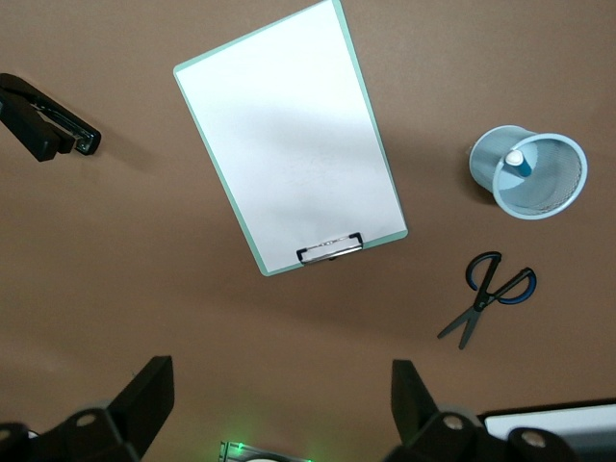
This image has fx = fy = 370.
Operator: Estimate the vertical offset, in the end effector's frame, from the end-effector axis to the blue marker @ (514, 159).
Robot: up by 10.7 cm
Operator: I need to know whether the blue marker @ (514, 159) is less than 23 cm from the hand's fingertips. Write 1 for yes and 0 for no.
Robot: 0
